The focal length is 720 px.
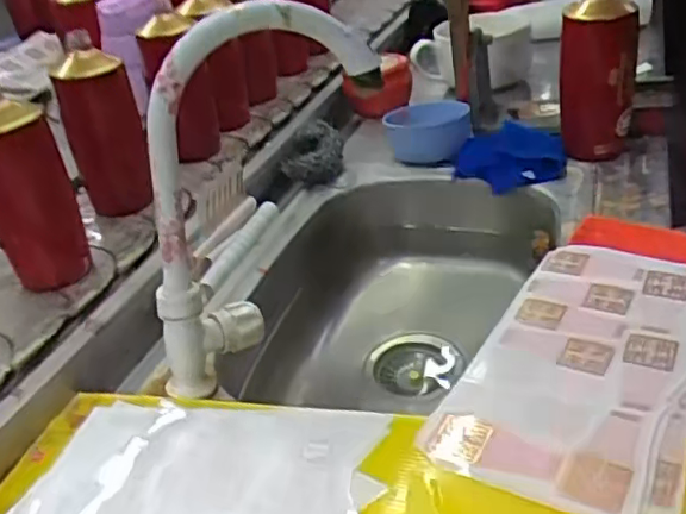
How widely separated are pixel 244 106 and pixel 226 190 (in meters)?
0.245

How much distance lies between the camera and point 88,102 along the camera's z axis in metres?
0.783

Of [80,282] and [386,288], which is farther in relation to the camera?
[386,288]

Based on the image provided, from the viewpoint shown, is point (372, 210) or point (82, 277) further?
point (372, 210)

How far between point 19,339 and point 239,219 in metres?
0.279

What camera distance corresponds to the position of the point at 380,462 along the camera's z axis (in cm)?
48.5

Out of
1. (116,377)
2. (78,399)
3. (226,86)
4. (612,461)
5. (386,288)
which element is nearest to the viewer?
(612,461)

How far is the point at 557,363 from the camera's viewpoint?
1.781 ft

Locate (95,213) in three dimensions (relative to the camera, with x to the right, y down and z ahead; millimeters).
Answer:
(-293, -52, 850)

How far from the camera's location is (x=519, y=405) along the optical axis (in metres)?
0.508

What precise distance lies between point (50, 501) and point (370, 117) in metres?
0.776

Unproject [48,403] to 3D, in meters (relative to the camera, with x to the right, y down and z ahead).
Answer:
(-0.241, 0.120, 0.586)

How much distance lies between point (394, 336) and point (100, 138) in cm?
39.8

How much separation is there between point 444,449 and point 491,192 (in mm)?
440

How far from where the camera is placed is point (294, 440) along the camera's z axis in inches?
20.29

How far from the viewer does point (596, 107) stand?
81.3 cm

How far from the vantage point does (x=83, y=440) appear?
55.7 centimetres

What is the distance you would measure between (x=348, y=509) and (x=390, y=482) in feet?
0.113

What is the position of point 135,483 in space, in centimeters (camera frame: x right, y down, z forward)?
(-14.6, 15.9, 50.3)

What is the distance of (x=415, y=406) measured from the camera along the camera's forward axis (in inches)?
28.98

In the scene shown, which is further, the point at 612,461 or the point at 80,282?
the point at 80,282

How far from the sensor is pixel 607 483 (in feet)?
1.436

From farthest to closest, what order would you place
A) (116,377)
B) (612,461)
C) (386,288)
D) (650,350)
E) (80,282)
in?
(386,288), (80,282), (116,377), (650,350), (612,461)
